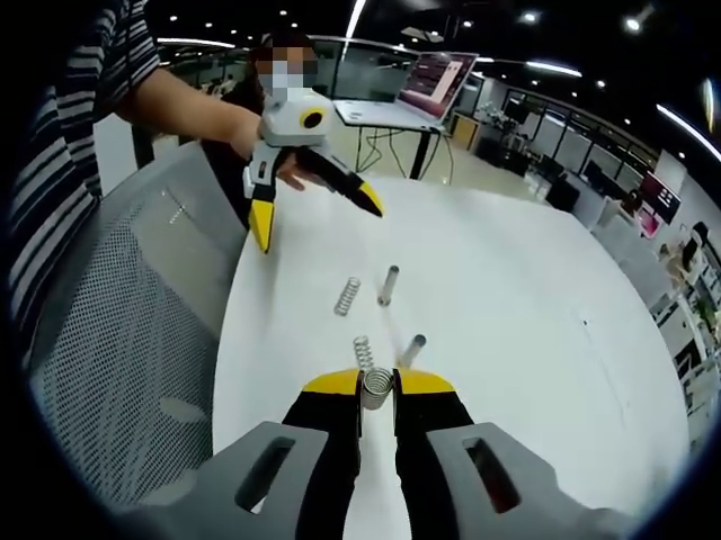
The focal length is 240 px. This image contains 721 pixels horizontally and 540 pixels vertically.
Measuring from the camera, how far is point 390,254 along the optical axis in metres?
0.362

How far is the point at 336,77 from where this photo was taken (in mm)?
3634

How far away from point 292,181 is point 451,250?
11.06 inches

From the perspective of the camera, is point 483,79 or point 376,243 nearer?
point 376,243

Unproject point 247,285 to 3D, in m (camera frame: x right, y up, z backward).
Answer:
(-0.156, -0.022, -0.277)

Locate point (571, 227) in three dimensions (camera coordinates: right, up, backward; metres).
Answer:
(0.784, 0.155, -0.670)

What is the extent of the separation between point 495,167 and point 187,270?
5144mm

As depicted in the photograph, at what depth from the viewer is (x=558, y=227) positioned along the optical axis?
617mm

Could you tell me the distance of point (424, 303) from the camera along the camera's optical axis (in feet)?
0.995

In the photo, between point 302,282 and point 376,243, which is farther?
point 376,243

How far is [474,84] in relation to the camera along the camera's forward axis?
363.2 cm

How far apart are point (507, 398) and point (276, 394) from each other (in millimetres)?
249

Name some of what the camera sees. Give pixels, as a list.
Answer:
- mesh chair (123, 339)

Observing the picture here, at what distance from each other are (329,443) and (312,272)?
26.9 centimetres

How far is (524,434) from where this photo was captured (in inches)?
6.93

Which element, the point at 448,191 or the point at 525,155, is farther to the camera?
the point at 525,155

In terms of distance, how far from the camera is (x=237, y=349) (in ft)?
0.701

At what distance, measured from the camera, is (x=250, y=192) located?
0.662 ft
